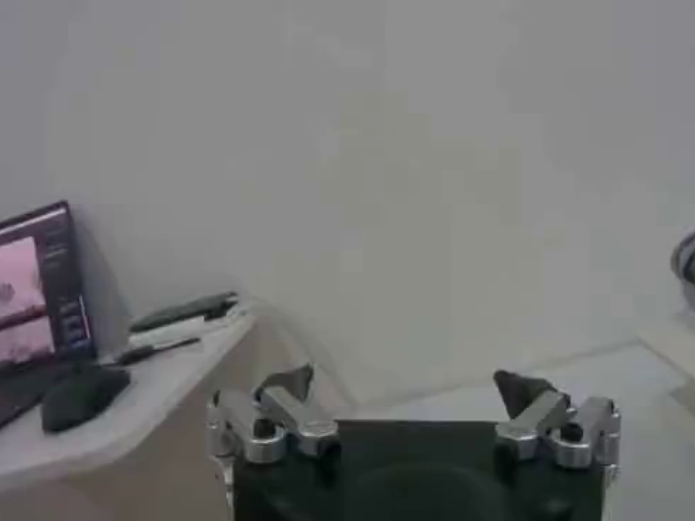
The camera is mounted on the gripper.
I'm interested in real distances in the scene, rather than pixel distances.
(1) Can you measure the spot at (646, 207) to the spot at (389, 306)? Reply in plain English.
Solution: Just about 38.6 cm.
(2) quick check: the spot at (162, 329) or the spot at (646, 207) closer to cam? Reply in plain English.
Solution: Closer: the spot at (646, 207)
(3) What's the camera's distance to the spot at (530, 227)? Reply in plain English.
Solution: It's roughly 64.5 cm from the lens.
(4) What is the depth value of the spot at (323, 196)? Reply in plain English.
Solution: I'd estimate 69.5 cm.
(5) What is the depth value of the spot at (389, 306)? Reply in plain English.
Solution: I'd estimate 71.4 cm.
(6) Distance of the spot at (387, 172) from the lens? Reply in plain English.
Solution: The depth is 66.8 cm.
